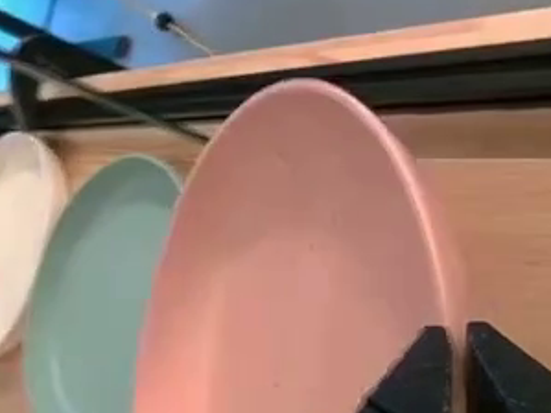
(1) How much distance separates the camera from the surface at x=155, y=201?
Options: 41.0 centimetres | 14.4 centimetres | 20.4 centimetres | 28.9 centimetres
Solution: 41.0 centimetres
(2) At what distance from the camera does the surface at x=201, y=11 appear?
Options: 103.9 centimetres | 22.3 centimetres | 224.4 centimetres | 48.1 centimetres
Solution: 224.4 centimetres
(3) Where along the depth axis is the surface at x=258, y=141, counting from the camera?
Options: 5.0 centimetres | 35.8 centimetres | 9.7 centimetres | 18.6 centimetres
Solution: 18.6 centimetres
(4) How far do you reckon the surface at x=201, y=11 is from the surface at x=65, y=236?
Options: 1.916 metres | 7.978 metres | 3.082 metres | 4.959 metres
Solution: 1.916 metres
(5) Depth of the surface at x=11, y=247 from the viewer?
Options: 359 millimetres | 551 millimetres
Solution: 551 millimetres
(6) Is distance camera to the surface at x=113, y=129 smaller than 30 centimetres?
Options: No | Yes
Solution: No
